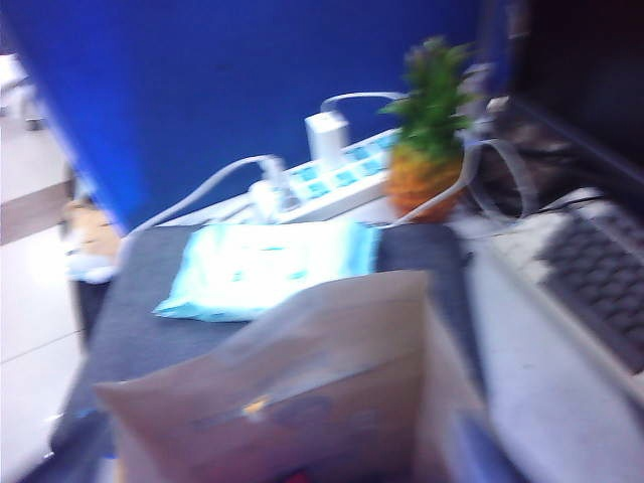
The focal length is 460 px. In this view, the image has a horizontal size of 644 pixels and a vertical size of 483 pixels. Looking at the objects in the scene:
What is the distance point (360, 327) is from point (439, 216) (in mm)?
397

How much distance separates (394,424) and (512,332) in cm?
23.8

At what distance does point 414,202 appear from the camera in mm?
566

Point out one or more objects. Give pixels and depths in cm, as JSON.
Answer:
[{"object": "bag", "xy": [303, 383], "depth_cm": 23.7}]

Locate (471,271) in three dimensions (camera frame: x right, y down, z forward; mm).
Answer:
(170, 37, 542)

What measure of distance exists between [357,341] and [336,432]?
0.327ft

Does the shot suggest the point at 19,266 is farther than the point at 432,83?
Yes

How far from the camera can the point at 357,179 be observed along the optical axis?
25.10 inches

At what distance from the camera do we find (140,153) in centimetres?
58.2

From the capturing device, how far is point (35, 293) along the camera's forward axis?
161.0 centimetres

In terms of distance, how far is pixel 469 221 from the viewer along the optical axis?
0.594 metres

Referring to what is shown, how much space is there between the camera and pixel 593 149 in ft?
1.302

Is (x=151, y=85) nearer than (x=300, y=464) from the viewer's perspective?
No

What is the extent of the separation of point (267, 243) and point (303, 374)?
0.308 meters

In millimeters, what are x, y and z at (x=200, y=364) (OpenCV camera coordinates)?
(-54, 53, 194)

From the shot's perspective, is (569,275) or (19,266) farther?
(19,266)

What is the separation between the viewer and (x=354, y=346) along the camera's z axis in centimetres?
22.5

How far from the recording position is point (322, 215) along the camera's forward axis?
24.63 inches
